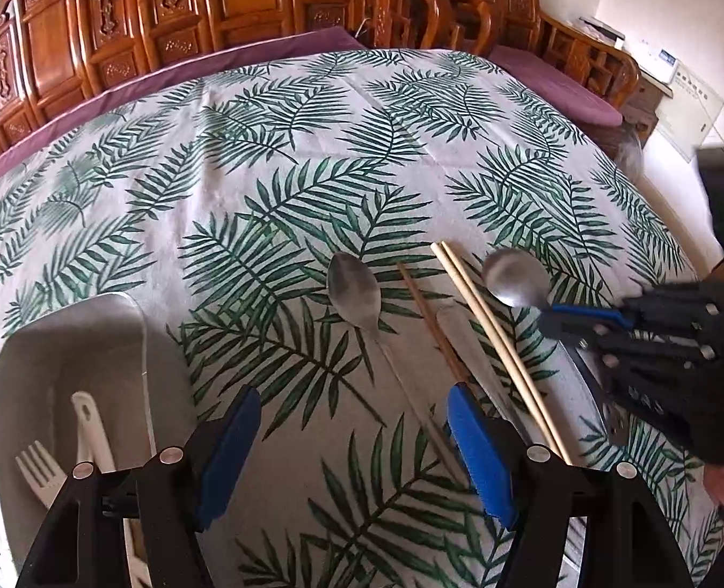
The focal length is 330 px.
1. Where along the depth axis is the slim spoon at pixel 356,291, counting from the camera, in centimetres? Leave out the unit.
18.6
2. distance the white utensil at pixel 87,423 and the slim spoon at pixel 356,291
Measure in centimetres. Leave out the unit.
17.8
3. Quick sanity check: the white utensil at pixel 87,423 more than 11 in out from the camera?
No.
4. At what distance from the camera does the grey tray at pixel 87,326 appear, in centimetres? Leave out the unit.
13.1
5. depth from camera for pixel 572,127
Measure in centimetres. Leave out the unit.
36.7
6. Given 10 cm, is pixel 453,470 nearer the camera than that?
No.
